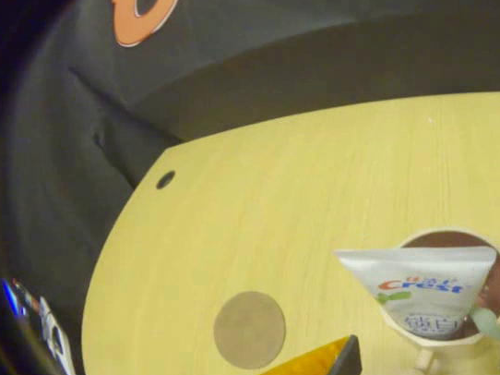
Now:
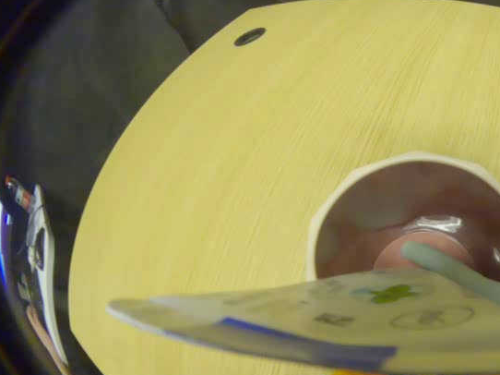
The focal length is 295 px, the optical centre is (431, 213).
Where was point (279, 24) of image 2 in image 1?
[185, 164]
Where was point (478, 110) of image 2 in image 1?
[289, 210]
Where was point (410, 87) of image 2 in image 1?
[253, 205]
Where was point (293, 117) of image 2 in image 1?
[195, 240]
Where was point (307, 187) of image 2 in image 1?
[203, 282]
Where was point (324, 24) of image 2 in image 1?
[212, 163]
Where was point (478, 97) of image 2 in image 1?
[290, 200]
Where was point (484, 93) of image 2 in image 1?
[295, 195]
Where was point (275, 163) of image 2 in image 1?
[188, 270]
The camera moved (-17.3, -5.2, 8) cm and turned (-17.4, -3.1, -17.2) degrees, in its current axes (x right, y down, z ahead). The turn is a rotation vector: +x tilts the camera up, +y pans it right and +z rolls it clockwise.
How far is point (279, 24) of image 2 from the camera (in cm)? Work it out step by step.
In image 1: (185, 164)
Lens distortion: too large to triangulate
Depth by eye ≈ 31.2 cm
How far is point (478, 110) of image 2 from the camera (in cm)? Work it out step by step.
In image 1: (289, 210)
Lens distortion: too large to triangulate
Depth by eye ≈ 23.5 cm
